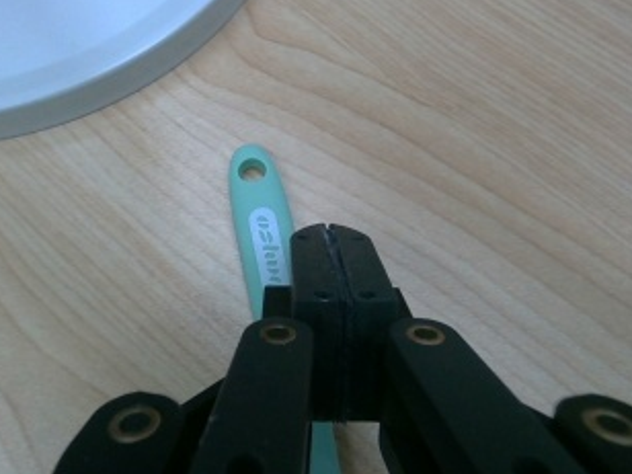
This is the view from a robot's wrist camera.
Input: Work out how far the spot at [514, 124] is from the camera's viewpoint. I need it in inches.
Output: The spot at [514, 124] sits about 5.4 in away.
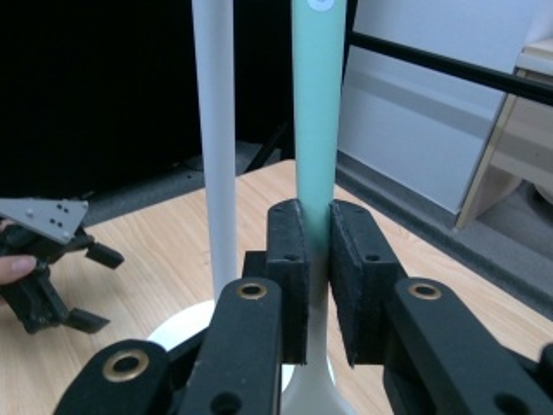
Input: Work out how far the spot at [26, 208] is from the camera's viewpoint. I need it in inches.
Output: The spot at [26, 208] sits about 13.2 in away.
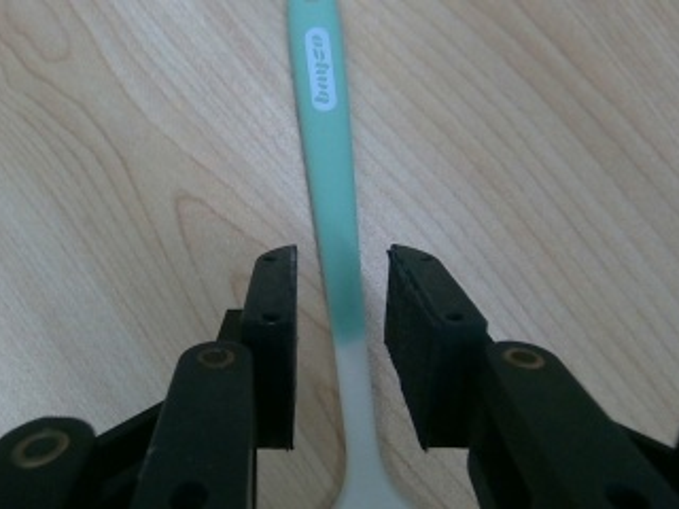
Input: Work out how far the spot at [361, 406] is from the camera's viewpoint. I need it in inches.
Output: The spot at [361, 406] sits about 5.2 in away.
